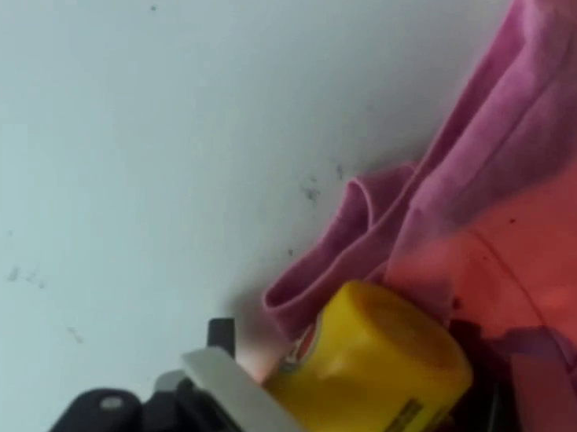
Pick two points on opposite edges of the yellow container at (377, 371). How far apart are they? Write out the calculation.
Actual span ≈ 3.7 cm
Opposite edges: (310, 327), (434, 431)
Apparent span = √((434 - 310)² + (431 - 327)²) = 162 px
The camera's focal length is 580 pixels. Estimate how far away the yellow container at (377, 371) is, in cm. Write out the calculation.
Distance = focal length · actual span / apparent span = 580 · 3.7 / 162 = 13.2 cm
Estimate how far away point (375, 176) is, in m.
0.147
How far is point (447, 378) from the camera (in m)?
0.131
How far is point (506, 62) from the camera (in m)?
0.130
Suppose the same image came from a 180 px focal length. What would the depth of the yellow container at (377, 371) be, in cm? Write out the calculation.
Distance = focal length · actual span / apparent span = 180 · 3.7 / 162 = 4.1 cm
